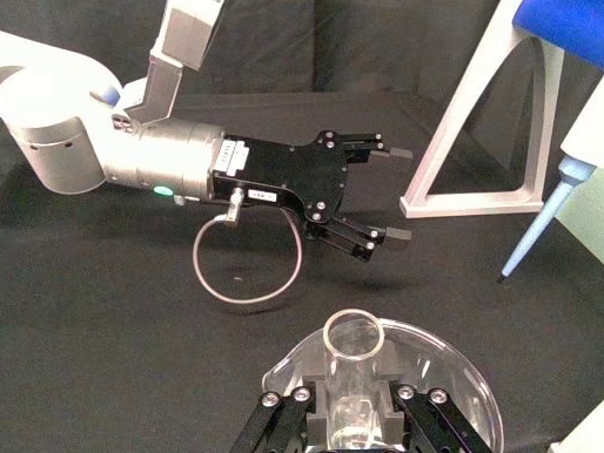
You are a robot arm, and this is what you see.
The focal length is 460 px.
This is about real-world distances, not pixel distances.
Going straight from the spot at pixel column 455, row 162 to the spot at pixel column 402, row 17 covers 27.9 centimeters.
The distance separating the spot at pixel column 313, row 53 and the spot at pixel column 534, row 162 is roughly 39.6 centimeters.
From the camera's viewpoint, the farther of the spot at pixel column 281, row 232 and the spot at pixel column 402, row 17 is the spot at pixel column 402, row 17.
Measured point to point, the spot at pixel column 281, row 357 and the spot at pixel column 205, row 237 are 15.6 centimeters apart.
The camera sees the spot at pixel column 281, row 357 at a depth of 35.0 centimeters.
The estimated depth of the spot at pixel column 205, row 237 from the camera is 45.2 centimeters.
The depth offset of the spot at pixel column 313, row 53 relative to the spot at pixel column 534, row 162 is 24.5 centimeters.
